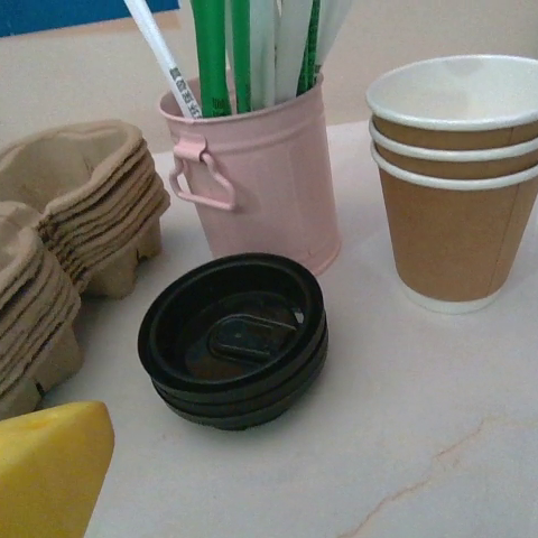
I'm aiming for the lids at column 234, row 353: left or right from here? Left.
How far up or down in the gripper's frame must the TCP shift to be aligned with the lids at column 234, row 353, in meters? Down 0.060 meters.
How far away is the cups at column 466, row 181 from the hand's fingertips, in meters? 0.127 meters.
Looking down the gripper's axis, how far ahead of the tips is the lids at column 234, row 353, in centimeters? 10.3 centimeters.
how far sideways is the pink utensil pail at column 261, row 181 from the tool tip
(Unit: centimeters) Left 3.6 centimeters.
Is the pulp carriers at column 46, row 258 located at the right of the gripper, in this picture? No.
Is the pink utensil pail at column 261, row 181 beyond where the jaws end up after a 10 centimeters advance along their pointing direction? Yes.
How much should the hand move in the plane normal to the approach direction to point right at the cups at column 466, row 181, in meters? Right 0.057 meters, up 0.023 meters.
